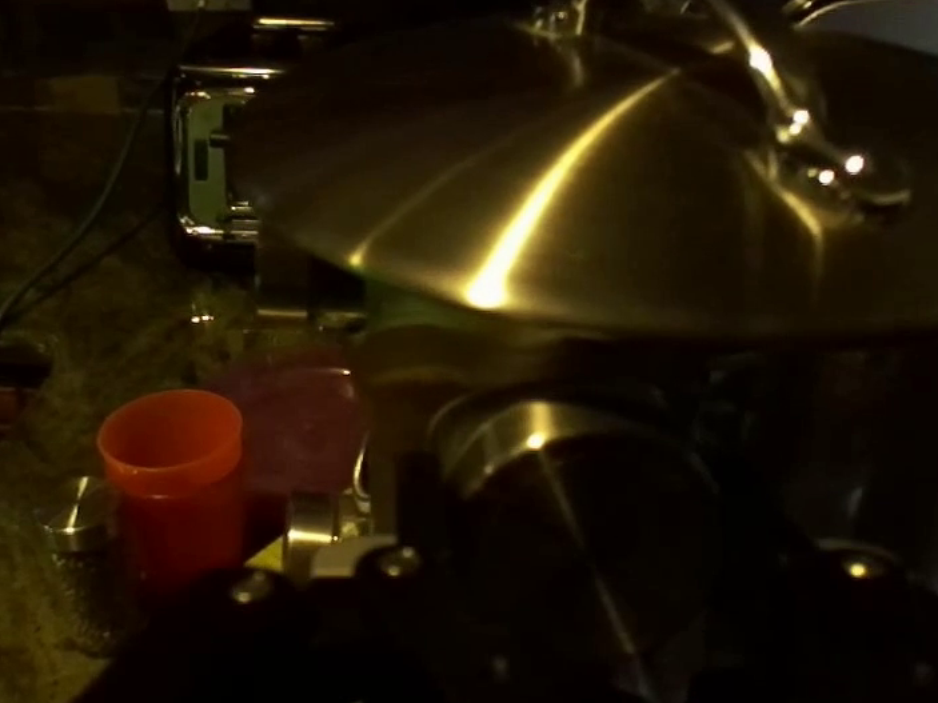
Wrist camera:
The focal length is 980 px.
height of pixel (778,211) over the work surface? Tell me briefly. Its height is 33.9 cm.
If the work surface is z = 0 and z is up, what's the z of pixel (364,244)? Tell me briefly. Its height is 33.5 cm.
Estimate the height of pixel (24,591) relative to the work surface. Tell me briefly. Its height is 0.0 cm.
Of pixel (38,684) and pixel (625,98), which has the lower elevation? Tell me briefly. It's pixel (38,684).
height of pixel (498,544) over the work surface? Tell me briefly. Its height is 30.0 cm.
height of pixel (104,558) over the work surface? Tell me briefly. Its height is 6.4 cm.
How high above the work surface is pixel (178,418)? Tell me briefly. Its height is 9.6 cm.
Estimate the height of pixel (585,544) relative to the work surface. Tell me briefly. Its height is 30.1 cm.
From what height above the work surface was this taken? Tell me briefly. It's 40.0 cm up.
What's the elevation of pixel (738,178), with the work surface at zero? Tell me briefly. Its height is 34.1 cm.
